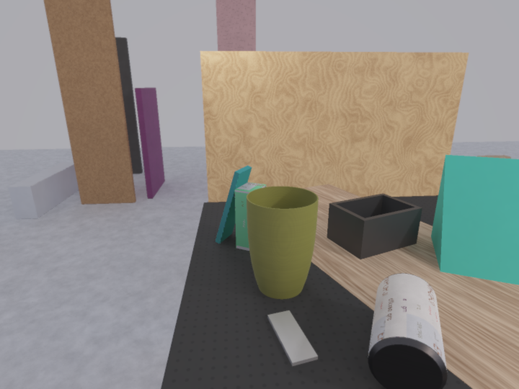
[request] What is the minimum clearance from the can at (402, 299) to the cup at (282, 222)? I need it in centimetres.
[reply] 9 centimetres
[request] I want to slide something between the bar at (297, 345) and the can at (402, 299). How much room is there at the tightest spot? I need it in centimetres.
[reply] 5 centimetres
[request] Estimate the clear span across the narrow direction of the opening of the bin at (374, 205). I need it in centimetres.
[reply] 8 centimetres
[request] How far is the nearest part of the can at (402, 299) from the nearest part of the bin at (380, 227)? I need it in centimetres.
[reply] 14 centimetres
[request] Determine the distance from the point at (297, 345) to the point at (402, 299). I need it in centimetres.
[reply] 12 centimetres
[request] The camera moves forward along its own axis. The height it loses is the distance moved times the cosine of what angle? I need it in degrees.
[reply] 72 degrees
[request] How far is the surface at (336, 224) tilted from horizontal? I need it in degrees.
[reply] 90 degrees
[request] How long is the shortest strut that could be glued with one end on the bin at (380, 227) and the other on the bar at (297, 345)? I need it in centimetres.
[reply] 19 centimetres
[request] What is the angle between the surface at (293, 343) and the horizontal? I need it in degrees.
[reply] 0 degrees
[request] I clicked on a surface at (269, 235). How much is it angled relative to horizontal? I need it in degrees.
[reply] 89 degrees
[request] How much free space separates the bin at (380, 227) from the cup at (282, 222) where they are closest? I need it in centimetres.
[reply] 11 centimetres
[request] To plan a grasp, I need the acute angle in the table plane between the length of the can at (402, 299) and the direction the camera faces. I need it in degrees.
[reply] 23 degrees
